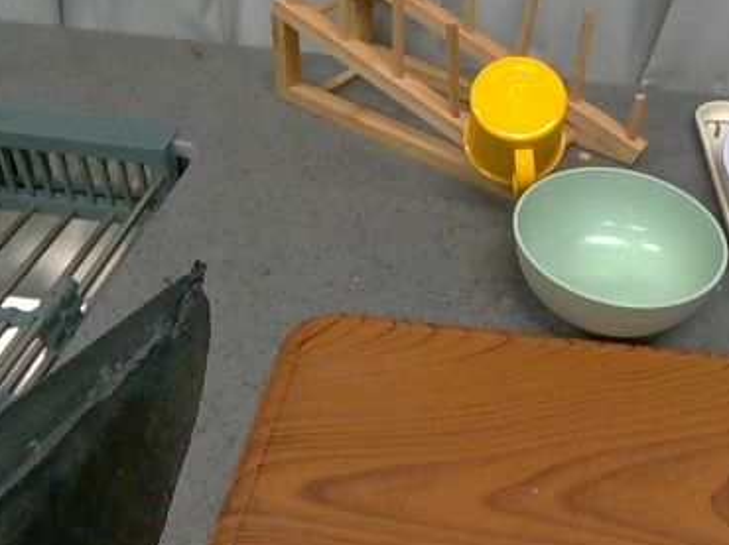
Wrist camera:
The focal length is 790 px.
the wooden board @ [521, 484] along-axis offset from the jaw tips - 18.9 centimeters
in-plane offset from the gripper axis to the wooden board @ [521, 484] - right: 2.3 centimeters / down: 28.1 centimeters
